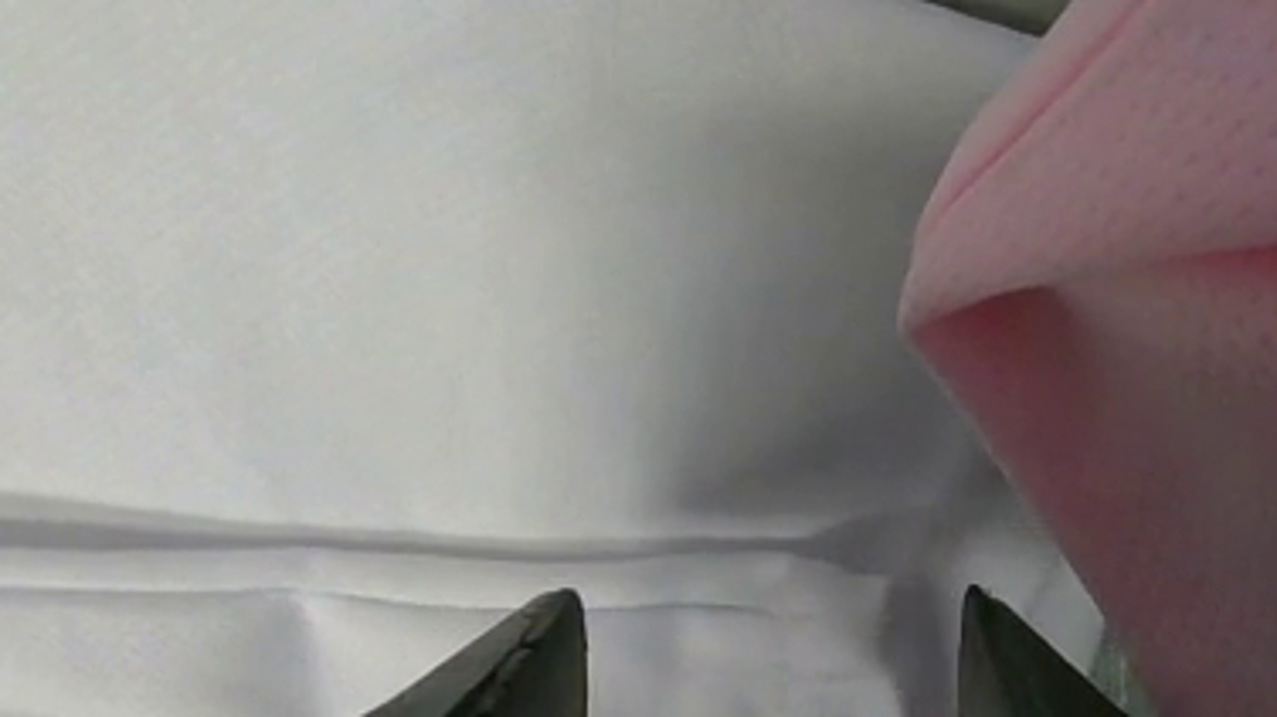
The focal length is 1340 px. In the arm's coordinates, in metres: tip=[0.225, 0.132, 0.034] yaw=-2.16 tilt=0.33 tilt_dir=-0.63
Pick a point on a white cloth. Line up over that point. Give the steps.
White cloth: pixel (270, 249)
Where the gripper would land: (773, 509)
Gap right in the image ≈ -0.056 m
Gap up in the image ≈ 0.036 m
Image right, in the arm's axes = (cos(yaw), sin(yaw)) = (cos(-2.16), sin(-2.16)) = (-0.556, -0.831)
Image up, in the arm's axes = (-sin(yaw), cos(yaw)) = (0.831, -0.556)
Move = gap right × image right + gap up × image up = -0.056 × (-0.556, -0.831) + 0.036 × (0.831, -0.556) = (0.061, 0.027) m
New position = tip + move = (0.225, 0.132) + (0.061, 0.027) = (0.286, 0.159) m
Length of the move = √(0.061² + 0.027²) = 0.067 m
Lined up before the move (within 0.02 m)? 0.067 ≥ 0.02, so no
